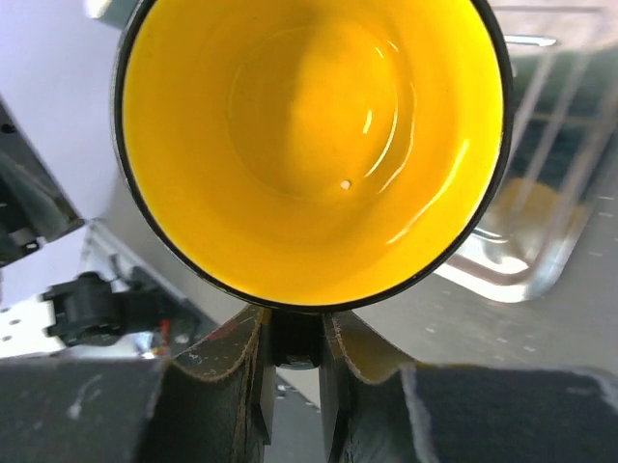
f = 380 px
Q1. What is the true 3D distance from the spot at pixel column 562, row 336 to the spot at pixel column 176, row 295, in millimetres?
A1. Straight line: 485 millimetres.

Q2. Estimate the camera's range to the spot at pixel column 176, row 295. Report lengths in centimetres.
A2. I'd estimate 56.7 centimetres.

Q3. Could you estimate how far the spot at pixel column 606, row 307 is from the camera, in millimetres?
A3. It's about 250 millimetres away.

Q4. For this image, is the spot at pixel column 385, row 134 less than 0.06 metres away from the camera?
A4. no

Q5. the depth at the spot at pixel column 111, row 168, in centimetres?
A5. Its depth is about 74.6 centimetres.

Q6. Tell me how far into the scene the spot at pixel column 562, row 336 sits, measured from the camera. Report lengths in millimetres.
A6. Approximately 265 millimetres.

